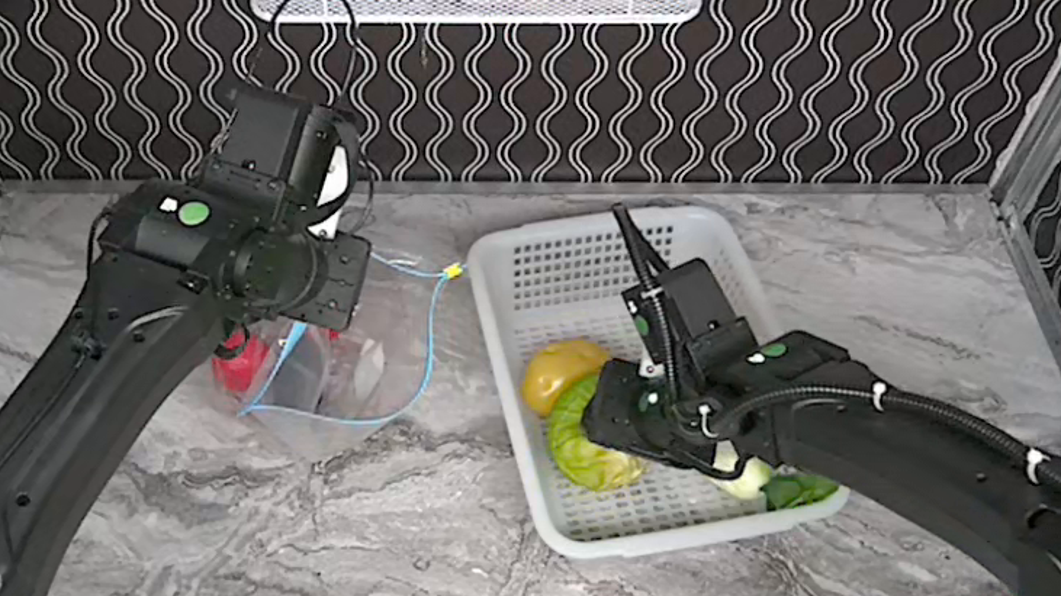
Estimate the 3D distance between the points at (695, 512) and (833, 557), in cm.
12.3
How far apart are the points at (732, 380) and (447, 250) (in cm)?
54.3
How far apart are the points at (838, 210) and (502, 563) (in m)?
0.577
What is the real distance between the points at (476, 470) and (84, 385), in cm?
55.3
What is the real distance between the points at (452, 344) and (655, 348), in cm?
37.0
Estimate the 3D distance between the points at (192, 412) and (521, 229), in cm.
36.4
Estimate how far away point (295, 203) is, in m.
0.638
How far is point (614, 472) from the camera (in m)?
0.902
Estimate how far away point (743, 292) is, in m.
1.021
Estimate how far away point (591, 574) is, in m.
0.940
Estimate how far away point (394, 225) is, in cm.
120.1
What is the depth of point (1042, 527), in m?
0.493
